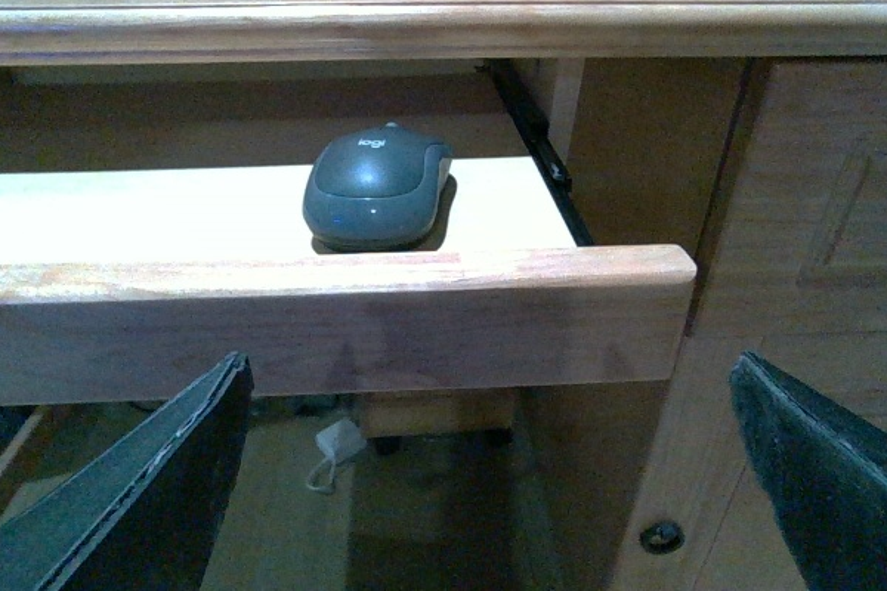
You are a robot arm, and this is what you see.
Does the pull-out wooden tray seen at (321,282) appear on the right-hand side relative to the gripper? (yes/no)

no

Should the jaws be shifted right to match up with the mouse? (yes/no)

no

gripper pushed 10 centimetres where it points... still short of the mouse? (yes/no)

yes

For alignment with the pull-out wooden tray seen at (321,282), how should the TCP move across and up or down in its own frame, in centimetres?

To center the pull-out wooden tray seen at (321,282) on the tool axis, the gripper moves 4.7 centimetres to the left and 4.0 centimetres down.

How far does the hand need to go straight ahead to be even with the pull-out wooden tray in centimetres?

For the fingertips to be even with the pull-out wooden tray, the arm must advance 8.7 centimetres.

